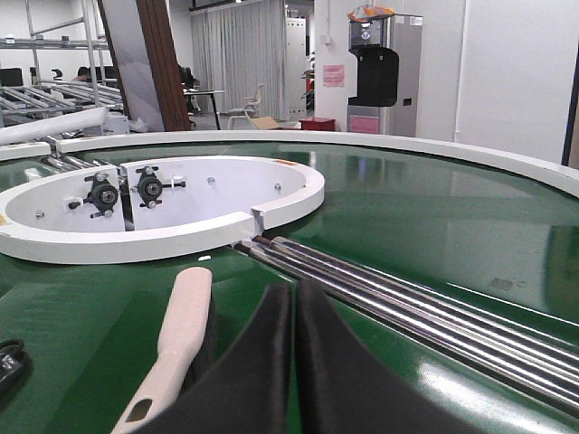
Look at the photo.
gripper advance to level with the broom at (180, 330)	201 mm
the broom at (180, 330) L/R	left
